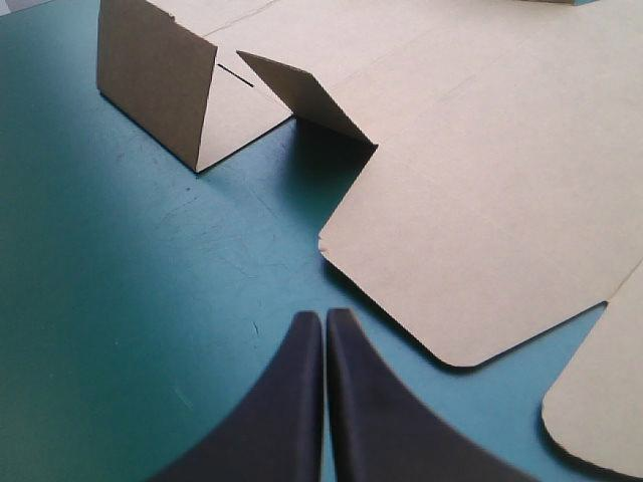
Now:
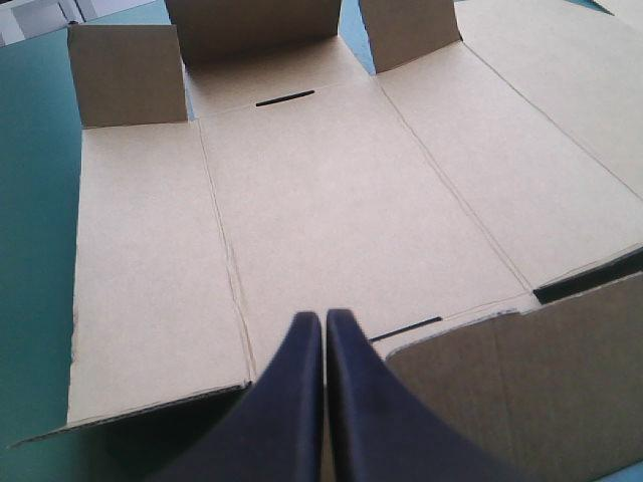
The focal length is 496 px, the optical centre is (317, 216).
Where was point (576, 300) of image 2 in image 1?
moved
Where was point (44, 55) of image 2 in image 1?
[30, 28]
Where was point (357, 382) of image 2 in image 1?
on the gripper
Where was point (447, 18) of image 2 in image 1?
out of view
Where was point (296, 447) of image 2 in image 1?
on the gripper
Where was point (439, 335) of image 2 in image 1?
moved
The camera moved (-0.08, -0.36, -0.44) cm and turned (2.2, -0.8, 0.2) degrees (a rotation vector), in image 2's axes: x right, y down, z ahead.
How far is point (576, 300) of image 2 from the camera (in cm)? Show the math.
Match in image 1: it moved, so can't triangulate
Depth by eye: about 20.8 cm
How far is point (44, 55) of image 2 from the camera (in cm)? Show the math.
Match in image 1: (30, 28)
Lens distortion: small
Corrected for the turn = (30, 28) rotated by (-2.2, 0.8, -0.2) degrees = (42, 52)
Parallax in y = 52 - 55 = -3 px, too small to triangulate
Depth by eye: about 61.0 cm
